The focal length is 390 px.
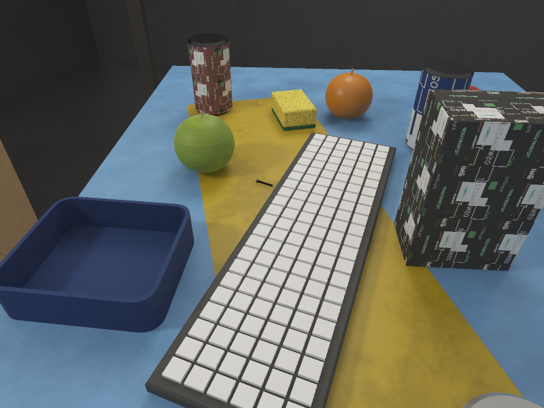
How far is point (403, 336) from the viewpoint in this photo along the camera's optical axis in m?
0.341

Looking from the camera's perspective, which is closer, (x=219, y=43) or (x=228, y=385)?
(x=228, y=385)

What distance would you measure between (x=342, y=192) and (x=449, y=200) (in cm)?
14.8

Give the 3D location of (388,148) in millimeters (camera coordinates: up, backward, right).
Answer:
(80, -567, 168)

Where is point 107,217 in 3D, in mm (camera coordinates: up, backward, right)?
(-16, -440, -184)

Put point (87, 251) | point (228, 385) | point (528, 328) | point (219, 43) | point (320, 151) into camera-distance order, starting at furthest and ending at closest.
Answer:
point (219, 43)
point (320, 151)
point (87, 251)
point (528, 328)
point (228, 385)

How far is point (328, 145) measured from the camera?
57.3 centimetres

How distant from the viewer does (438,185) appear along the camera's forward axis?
0.344 metres

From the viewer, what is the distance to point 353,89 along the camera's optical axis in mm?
630

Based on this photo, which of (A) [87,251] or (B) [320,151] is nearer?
(A) [87,251]

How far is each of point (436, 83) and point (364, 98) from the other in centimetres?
13.3

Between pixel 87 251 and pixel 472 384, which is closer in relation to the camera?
pixel 472 384

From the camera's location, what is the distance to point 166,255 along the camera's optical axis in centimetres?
41.4

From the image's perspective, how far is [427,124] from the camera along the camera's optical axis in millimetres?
360

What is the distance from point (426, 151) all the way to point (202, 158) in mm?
269

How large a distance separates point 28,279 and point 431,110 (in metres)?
0.413

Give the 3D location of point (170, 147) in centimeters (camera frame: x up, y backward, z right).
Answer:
(8.7, -60.1, -15.5)

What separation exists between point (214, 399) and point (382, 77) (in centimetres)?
75.3

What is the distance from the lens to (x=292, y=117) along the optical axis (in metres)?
0.631

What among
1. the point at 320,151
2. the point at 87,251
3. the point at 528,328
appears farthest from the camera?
the point at 320,151

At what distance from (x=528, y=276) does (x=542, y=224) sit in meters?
0.101

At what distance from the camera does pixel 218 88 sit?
2.147 feet

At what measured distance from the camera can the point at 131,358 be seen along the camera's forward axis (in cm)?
32.5
